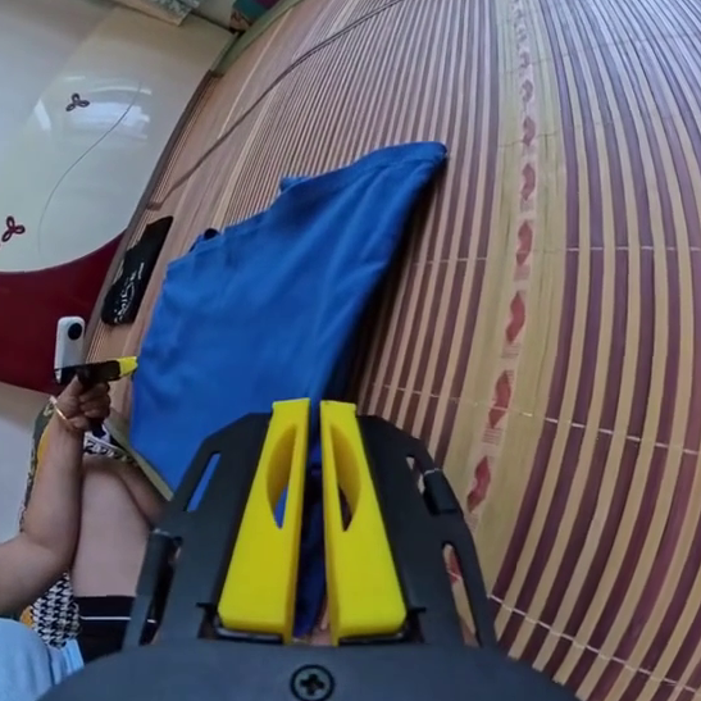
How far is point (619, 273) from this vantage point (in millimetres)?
168

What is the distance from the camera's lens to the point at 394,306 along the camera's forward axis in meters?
0.290

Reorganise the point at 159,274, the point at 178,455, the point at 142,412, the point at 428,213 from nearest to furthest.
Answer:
1. the point at 428,213
2. the point at 178,455
3. the point at 142,412
4. the point at 159,274

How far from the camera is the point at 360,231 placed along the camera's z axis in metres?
0.311

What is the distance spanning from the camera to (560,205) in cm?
20.6

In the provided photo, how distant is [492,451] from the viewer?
0.638ft

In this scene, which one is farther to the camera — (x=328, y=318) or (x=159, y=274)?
(x=159, y=274)

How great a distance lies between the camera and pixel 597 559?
0.429 ft

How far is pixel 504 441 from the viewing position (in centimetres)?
19.1

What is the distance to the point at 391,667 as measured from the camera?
40 millimetres

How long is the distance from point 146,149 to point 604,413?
2.108 m

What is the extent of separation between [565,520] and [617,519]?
0.087 ft

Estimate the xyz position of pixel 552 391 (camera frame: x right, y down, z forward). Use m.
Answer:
(0.111, 0.019, 0.180)

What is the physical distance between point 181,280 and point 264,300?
13.68 inches

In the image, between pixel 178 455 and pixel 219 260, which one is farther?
pixel 219 260

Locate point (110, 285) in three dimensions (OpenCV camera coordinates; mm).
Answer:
(-1105, -345, 1443)

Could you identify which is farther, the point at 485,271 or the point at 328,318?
the point at 328,318

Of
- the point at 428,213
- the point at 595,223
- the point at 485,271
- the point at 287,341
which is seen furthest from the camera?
the point at 287,341

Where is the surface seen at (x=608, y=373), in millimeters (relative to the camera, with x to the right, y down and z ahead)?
(133, 7, 160)

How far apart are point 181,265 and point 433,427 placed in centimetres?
64.1

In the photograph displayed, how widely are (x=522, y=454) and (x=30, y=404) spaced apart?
193.1 cm

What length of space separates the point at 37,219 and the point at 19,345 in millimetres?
599

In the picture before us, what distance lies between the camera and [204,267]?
0.598 m
